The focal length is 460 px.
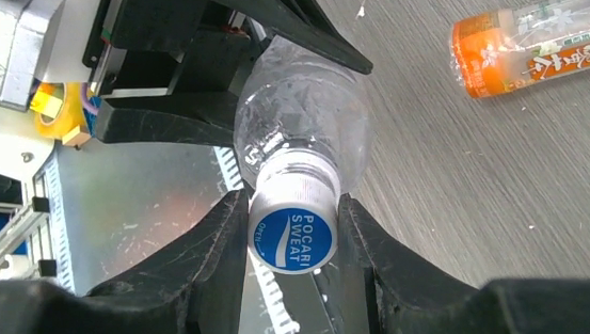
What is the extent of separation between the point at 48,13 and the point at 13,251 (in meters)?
0.816

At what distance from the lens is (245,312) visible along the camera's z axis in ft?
1.646

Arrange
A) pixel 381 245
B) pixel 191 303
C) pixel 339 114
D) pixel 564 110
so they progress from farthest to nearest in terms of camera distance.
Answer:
pixel 564 110, pixel 339 114, pixel 381 245, pixel 191 303

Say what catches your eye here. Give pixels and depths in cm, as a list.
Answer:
- bottle cap (293, 236): 14.0 cm

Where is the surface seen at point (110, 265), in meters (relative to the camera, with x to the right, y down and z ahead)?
(-0.261, 0.138, 0.660)

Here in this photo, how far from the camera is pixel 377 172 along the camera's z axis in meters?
0.439

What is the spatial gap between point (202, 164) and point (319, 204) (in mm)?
460

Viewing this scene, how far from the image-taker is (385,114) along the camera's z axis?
443 millimetres

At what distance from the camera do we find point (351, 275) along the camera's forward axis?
10.8 cm

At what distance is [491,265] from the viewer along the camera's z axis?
0.366 metres

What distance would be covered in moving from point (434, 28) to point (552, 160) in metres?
0.161

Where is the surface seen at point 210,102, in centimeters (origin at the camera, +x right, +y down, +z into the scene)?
(-4.9, -3.7, 26.8)

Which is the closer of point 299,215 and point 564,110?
point 299,215

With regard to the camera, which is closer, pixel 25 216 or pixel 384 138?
pixel 384 138

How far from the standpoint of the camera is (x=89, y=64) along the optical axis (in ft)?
0.716

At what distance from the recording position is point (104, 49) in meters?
0.218

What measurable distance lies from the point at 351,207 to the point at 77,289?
27.04 inches

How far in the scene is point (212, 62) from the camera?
0.267 metres
